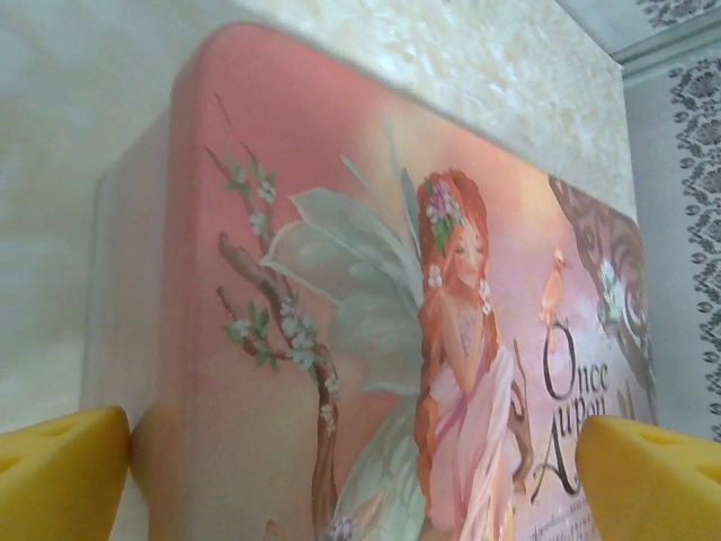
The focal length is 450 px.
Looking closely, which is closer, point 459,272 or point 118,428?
point 118,428

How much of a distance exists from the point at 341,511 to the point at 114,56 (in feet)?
0.51

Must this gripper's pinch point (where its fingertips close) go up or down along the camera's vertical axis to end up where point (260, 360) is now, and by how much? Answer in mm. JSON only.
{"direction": "up", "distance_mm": 19}

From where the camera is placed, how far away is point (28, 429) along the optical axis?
0.08m

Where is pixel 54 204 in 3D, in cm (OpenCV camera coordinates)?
(-8.9, -2.1, 13.1)

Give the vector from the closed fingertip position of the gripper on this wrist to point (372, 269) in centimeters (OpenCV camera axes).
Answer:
(0.3, -3.5, 0.2)

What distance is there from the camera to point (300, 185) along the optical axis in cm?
8.6

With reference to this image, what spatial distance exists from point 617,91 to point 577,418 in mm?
515

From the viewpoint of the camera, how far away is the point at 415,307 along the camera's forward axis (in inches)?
4.08

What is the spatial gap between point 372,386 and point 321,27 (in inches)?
7.33

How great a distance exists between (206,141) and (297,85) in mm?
25

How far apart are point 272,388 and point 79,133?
0.371ft

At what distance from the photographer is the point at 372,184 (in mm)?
99

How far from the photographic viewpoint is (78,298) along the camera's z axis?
133 millimetres

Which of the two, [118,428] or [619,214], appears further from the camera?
[619,214]

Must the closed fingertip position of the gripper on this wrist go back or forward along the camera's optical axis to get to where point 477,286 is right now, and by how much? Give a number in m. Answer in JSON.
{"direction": "forward", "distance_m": 0.028}

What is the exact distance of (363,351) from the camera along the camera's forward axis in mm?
91

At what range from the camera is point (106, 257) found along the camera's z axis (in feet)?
0.41

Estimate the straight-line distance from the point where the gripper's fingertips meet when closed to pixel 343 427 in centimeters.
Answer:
1.0

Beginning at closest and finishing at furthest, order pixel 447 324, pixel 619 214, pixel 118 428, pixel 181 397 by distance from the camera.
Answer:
1. pixel 181 397
2. pixel 118 428
3. pixel 447 324
4. pixel 619 214

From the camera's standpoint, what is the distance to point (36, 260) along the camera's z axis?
4.98 inches

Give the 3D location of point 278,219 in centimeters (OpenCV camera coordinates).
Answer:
(-1.4, -1.0, 8.2)

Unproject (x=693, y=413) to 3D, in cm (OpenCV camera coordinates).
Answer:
(40.8, 16.6, 52.5)

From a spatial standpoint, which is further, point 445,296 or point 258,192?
point 445,296

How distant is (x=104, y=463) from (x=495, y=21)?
369mm

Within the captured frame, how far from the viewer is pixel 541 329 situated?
0.14m

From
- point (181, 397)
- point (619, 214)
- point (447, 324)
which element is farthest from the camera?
point (619, 214)
